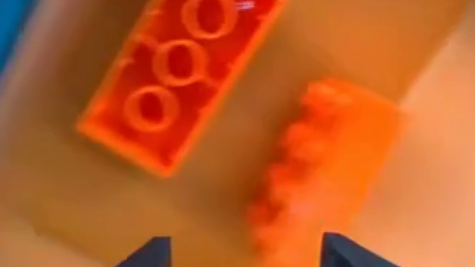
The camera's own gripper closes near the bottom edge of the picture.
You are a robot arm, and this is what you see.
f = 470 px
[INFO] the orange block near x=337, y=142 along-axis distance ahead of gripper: 2 in
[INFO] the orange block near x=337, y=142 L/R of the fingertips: right
